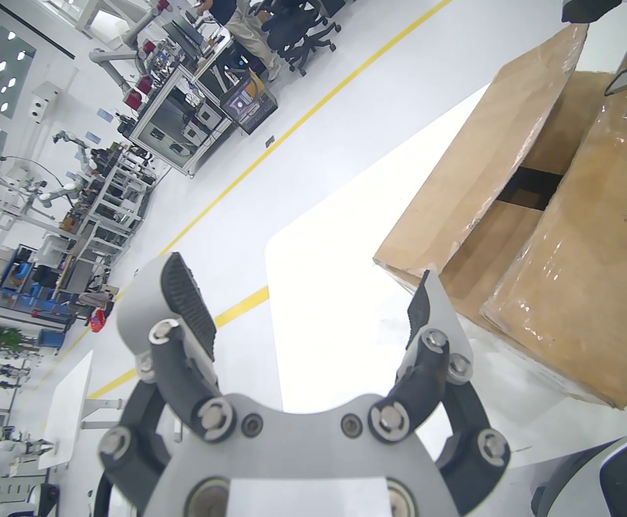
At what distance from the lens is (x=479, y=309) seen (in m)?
0.202

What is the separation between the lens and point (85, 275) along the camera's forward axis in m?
4.364

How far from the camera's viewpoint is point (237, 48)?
8.995ft

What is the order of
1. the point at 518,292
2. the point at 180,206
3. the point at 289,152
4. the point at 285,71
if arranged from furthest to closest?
the point at 180,206 → the point at 285,71 → the point at 289,152 → the point at 518,292

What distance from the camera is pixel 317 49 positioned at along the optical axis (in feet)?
8.072

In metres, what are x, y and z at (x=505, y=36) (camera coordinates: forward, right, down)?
(1.149, 1.131, -1.264)

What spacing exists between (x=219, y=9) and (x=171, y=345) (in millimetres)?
3584

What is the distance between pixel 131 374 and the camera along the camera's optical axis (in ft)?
7.347

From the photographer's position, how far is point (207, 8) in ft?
7.350

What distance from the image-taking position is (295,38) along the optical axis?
89.62 inches

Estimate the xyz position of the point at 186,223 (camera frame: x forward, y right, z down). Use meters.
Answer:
(2.850, -1.459, -0.459)

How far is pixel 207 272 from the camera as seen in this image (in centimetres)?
209.4

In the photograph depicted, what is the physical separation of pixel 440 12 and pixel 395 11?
1.713 feet

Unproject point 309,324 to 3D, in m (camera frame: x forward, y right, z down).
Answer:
(0.518, 0.010, 0.141)

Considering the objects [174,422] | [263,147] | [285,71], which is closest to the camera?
[174,422]

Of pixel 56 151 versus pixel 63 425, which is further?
pixel 56 151

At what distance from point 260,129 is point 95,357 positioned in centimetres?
379.7

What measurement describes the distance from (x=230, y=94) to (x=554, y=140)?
2912mm

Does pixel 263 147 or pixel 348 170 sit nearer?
pixel 348 170

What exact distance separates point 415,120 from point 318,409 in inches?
60.93

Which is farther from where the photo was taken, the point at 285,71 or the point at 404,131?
the point at 285,71

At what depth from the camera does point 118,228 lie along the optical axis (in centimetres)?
422.9

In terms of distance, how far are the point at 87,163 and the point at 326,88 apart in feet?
15.691
